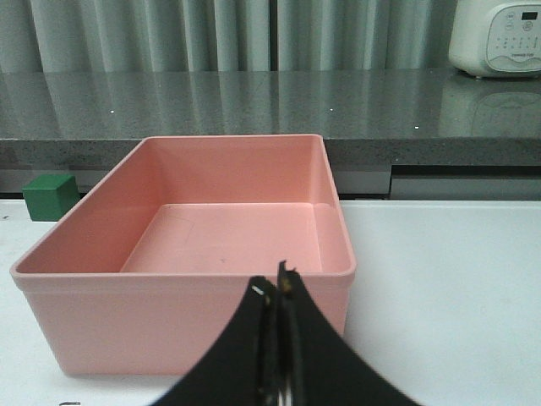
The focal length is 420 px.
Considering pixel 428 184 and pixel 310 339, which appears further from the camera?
pixel 428 184

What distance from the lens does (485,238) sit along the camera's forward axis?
49.8 centimetres

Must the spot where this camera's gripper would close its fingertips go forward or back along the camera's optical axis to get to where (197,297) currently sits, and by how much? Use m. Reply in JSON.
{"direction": "forward", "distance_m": 0.172}

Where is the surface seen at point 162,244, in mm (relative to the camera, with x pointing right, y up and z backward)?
(-127, -62, -502)

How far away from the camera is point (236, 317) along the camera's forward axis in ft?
0.291

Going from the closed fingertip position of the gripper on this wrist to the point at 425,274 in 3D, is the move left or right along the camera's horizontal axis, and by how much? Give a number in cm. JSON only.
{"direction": "right", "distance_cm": 16.2}

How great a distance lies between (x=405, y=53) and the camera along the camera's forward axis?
1.123 metres

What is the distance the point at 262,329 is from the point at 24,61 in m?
1.369

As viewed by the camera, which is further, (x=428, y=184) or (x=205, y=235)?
(x=428, y=184)

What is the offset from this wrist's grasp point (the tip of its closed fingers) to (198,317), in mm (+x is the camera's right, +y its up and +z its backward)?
(-53, -57, -181)

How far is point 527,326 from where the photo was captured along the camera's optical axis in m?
0.367

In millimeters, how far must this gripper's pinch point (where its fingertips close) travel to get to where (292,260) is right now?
352

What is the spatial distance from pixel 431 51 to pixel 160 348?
3.450 ft

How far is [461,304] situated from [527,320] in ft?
0.177

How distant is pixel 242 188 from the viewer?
58.4cm

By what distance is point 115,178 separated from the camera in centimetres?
45.5

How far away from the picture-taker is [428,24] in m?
1.056

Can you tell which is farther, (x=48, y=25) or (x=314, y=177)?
(x=48, y=25)

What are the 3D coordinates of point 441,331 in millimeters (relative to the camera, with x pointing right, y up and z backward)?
(151, -120, -364)

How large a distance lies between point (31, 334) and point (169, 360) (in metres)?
0.149

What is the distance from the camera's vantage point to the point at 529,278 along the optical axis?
42.8 cm

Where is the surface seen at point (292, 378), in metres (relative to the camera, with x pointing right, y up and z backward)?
(0.004, -0.032, -0.072)

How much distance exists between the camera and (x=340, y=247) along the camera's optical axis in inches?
13.04

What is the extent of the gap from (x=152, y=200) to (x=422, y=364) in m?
0.382

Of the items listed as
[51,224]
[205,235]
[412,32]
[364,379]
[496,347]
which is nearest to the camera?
[364,379]

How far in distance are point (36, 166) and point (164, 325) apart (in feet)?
1.428

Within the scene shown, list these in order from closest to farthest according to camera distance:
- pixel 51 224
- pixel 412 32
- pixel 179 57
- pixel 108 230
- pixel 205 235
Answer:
pixel 108 230, pixel 205 235, pixel 51 224, pixel 412 32, pixel 179 57
